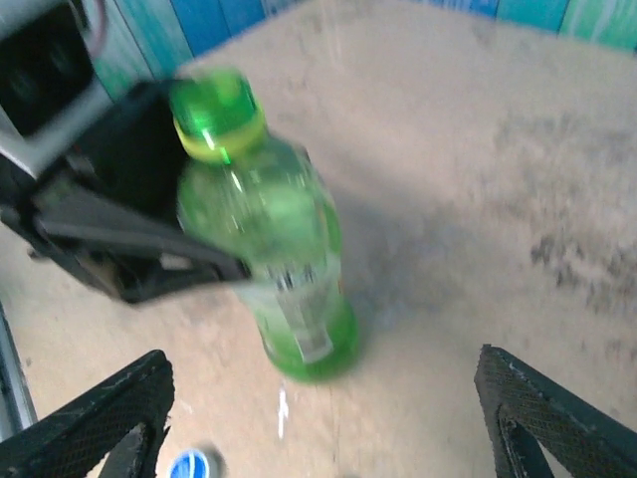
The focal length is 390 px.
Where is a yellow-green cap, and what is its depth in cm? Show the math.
Position in the image: (220, 119)
Edges: (204, 76), (231, 155)
Span in pixels = sqrt((231 - 204)^2 + (155 - 76)^2) = 83 px
Actual span: about 2.9 cm
Depth = focal length * actual span / span in pixels = 390 * 2.9 / 83 = 13.6 cm
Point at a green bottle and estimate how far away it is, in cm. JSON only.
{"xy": [253, 198], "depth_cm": 14.2}
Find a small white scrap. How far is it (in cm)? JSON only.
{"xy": [284, 410], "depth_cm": 27.9}
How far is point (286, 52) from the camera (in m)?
0.602
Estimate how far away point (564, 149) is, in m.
0.383
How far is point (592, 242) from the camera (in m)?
0.317
